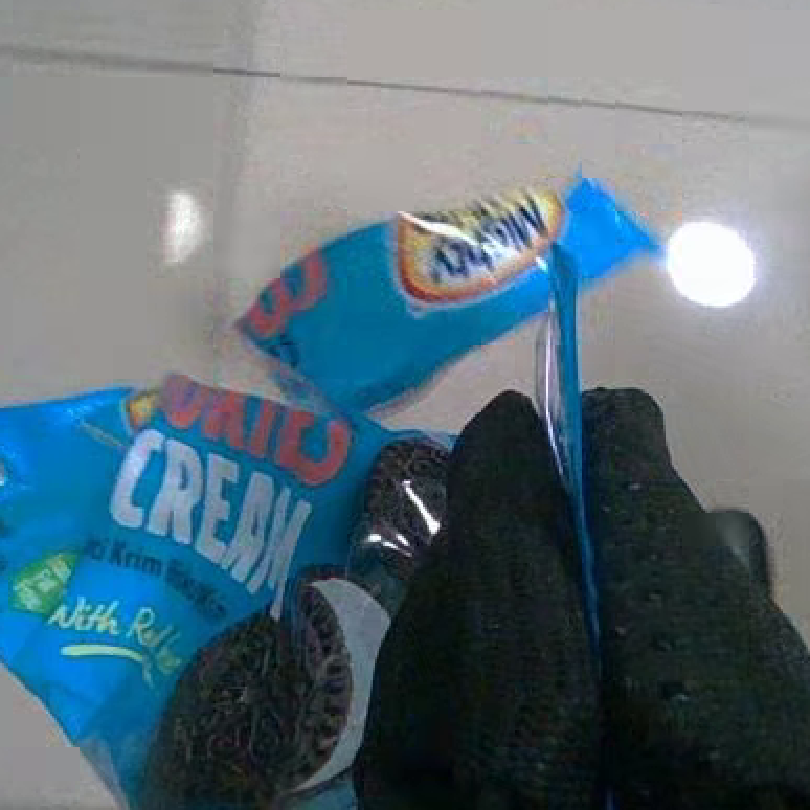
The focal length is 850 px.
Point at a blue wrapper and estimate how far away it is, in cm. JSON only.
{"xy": [107, 530], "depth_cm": 15.0}
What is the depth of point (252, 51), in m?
0.677
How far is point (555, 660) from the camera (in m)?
0.060
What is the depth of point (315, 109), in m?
0.676
